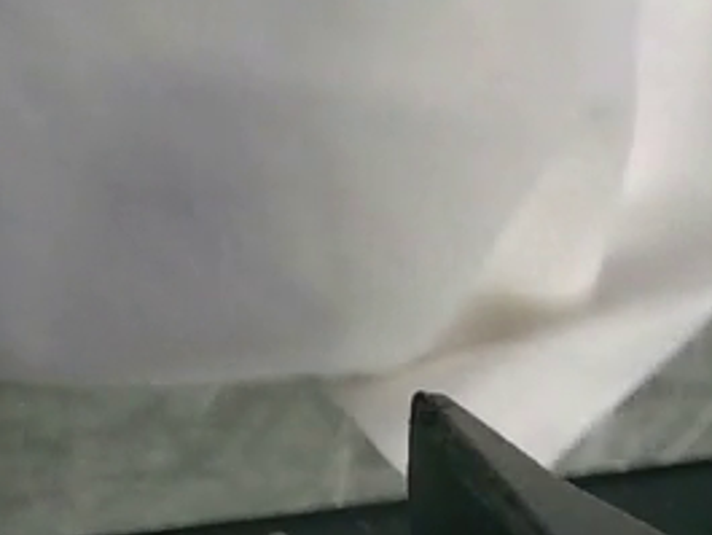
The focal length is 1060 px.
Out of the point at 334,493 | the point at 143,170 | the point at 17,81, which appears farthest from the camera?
the point at 334,493

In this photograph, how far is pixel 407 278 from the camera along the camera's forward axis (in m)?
0.20

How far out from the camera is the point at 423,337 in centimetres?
20.7

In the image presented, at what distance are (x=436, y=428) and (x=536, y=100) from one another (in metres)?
0.10

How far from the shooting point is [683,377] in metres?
0.32

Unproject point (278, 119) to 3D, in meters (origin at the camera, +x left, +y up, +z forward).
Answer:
(0.014, 0.026, 0.185)

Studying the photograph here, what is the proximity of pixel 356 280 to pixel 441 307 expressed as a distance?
1.8 centimetres

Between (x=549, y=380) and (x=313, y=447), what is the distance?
5.5 centimetres

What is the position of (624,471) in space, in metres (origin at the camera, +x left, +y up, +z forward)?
(-0.081, -0.062, 0.330)

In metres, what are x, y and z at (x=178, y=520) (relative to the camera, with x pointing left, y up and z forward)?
(0.039, -0.055, 0.225)

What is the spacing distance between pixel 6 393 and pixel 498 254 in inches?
3.81

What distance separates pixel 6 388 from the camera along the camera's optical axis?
0.18 metres

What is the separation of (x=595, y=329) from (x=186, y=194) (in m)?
0.09

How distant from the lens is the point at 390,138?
0.20 m

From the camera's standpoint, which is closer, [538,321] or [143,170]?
[143,170]

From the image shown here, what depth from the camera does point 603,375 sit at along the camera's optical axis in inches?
9.08

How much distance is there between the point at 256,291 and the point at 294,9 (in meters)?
0.05

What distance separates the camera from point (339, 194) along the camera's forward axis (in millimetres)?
198

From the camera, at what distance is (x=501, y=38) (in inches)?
8.13

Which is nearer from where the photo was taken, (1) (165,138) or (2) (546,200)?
(1) (165,138)

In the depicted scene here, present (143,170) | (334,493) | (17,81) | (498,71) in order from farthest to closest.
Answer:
1. (334,493)
2. (498,71)
3. (143,170)
4. (17,81)

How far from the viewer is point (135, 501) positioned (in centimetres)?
21.4

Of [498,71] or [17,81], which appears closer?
[17,81]
